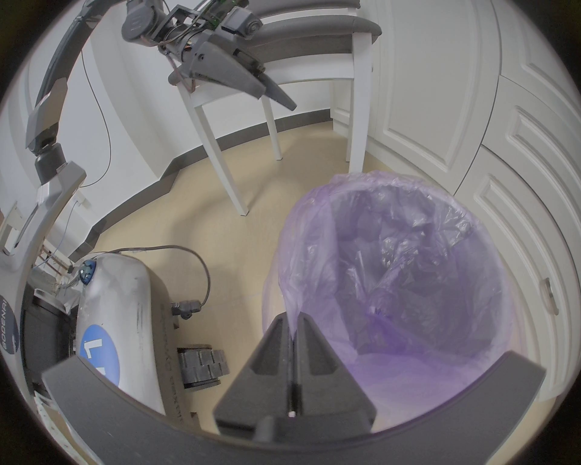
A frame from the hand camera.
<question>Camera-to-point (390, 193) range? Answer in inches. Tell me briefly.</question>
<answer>Close to 6.2 inches.</answer>
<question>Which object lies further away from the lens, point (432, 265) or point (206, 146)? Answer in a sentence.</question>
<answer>Point (206, 146) sits farther back.</answer>
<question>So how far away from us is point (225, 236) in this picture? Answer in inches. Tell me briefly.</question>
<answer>About 18.9 inches.</answer>
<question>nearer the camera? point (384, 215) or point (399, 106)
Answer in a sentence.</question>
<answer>That would be point (384, 215).</answer>
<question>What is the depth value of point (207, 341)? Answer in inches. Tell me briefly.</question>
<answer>11.6 inches.</answer>
